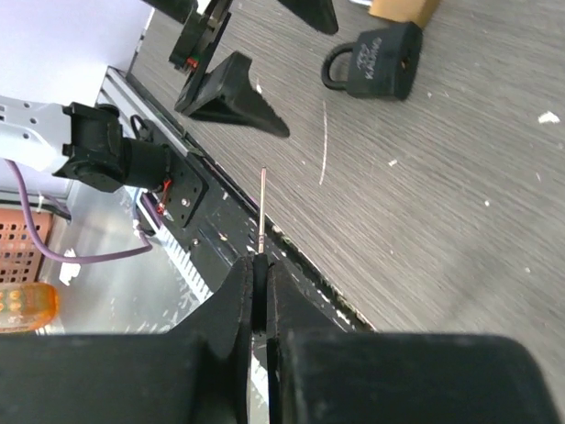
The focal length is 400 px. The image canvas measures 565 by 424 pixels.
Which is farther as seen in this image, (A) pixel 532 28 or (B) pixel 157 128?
(B) pixel 157 128

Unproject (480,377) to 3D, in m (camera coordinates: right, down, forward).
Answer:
(0.016, 0.013, 0.032)

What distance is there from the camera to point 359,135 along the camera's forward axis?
1.141 ft

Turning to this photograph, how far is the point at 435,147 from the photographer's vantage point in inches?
11.88

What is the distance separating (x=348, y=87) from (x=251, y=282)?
0.26m

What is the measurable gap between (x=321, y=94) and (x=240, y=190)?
13.7cm

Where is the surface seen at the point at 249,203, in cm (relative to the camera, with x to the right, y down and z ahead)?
(-3.7, -1.0, 44.0)

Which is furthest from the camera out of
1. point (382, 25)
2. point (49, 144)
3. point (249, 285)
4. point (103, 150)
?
point (103, 150)

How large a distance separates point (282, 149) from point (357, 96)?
99 mm

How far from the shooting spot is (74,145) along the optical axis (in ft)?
1.38

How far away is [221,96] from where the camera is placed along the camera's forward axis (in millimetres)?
211

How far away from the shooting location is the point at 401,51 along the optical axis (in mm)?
298

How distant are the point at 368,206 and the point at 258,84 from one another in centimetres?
20.1

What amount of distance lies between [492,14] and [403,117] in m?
0.09

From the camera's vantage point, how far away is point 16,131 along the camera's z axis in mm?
381

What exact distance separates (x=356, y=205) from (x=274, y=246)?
0.10 meters

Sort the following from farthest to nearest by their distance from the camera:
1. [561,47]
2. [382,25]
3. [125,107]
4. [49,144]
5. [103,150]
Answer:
[125,107] > [103,150] > [49,144] > [382,25] > [561,47]

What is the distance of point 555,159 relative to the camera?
9.86 inches

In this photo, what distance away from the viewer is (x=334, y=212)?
0.36 metres

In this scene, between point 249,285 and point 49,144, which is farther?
point 49,144

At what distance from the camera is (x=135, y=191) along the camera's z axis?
60.1cm

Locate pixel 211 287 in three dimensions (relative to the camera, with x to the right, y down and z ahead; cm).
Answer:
(-8.2, 8.7, 45.4)

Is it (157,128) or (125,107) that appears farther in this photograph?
(125,107)
